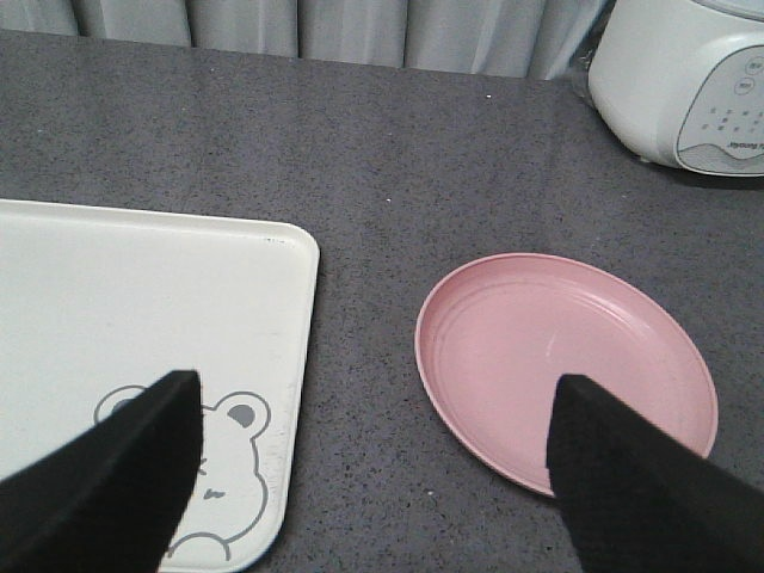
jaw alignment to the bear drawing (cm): left by 8.1 and down by 16.8
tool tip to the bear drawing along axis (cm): 16.2
